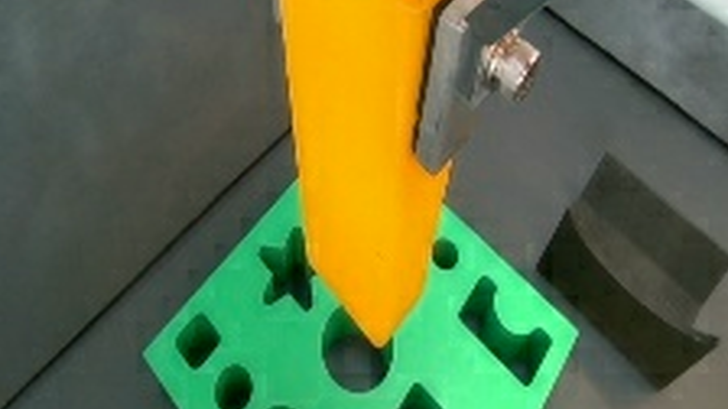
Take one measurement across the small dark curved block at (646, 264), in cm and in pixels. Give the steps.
Actual span ≈ 11.2 cm
Edges: (596, 324), (684, 220)
Apparent span = sqrt((684 - 596)^2 + (324 - 220)^2) = 136 px
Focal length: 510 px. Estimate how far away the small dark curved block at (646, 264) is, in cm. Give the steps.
Depth = focal length * actual span / apparent span = 510 * 11.2 / 136 = 42.0 cm
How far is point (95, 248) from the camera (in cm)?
42.4
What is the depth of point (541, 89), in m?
0.560
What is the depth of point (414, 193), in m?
0.166
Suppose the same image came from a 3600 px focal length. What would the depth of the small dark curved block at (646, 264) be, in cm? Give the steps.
Depth = focal length * actual span / apparent span = 3600 * 11.2 / 136 = 296.5 cm
